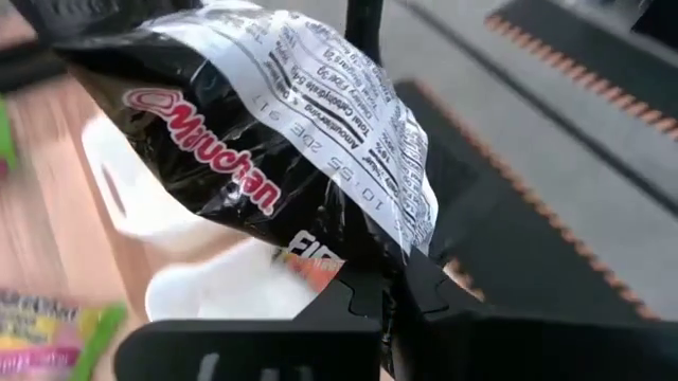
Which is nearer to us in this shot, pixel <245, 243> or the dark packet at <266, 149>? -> dark packet at <266, 149>
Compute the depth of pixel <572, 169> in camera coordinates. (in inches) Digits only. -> 54.2
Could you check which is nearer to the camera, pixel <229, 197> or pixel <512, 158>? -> pixel <229, 197>
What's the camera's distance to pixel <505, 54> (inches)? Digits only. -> 67.9
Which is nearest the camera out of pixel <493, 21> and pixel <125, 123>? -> pixel <125, 123>
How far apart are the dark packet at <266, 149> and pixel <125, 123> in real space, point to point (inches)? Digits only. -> 1.3
